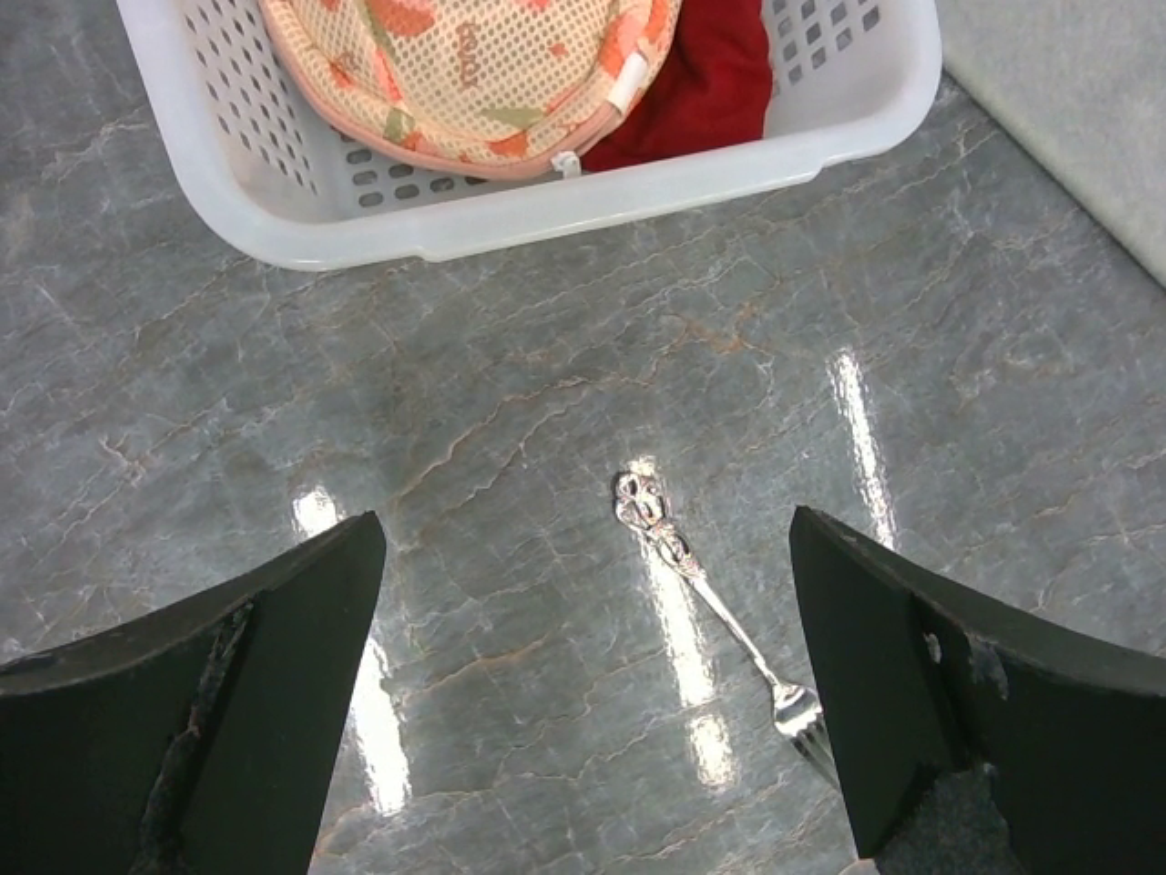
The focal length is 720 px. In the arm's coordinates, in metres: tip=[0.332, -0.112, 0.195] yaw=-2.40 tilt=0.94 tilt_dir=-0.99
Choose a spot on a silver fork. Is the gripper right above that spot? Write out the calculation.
Silver fork: at (642, 509)
Going straight down, the gripper lands at: (504, 500)
Offset right in the picture: about 0.065 m
Offset up in the picture: about -0.006 m
Picture right, in the arm's axes = (cos(yaw), sin(yaw)) = (cos(-2.40), sin(-2.40)) = (-0.737, -0.675)
Picture up, in the arm's axes = (-sin(yaw), cos(yaw)) = (0.675, -0.737)
Move = offset right * picture right + offset up * picture up = 0.065 * (-0.737, -0.675) + (-0.006) * (0.675, -0.737) = (-0.052, -0.039) m
Goal = tip + move = (0.332, -0.112) + (-0.052, -0.039) = (0.280, -0.151) m
Length of the move = sqrt((-0.052)^2 + (-0.039)^2) = 0.065 m
Lined up (within 0.02 m)? 0.065 >= 0.02, so no
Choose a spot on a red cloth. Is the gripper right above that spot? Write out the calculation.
Red cloth: at (705, 101)
Going straight down, the gripper lands at: (504, 500)
Offset right in the picture: about 0.078 m
Offset up in the picture: about 0.167 m
Picture right, in the arm's axes = (cos(yaw), sin(yaw)) = (cos(-2.40), sin(-2.40)) = (-0.737, -0.675)
Picture up, in the arm's axes = (-sin(yaw), cos(yaw)) = (0.675, -0.737)
Move = offset right * picture right + offset up * picture up = 0.078 * (-0.737, -0.675) + 0.167 * (0.675, -0.737) = (0.055, -0.176) m
Goal = tip + move = (0.332, -0.112) + (0.055, -0.176) = (0.387, -0.288) m
Length of the move = sqrt(0.055^2 + (-0.176)^2) = 0.184 m
Lined up (within 0.02 m)? 0.184 >= 0.02, so no
